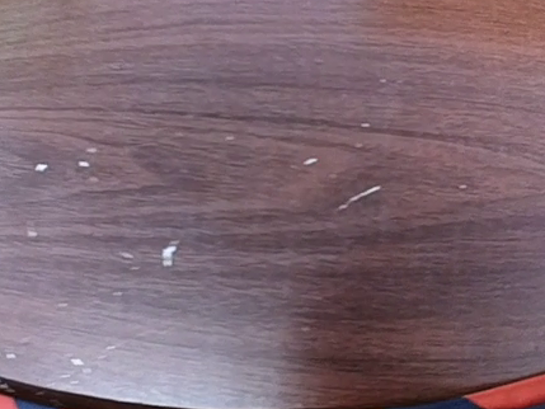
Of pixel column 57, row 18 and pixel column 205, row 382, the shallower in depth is pixel column 205, row 382.
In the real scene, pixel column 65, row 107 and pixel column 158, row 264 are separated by 3 inches, point to point.
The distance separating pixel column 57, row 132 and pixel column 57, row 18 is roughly 2 inches.
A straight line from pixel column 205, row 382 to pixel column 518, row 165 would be 5 inches long.
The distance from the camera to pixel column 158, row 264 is 5 inches.
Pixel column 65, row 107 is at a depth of 6 inches.
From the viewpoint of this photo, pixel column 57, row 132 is 6 inches away.
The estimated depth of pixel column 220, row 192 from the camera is 5 inches.
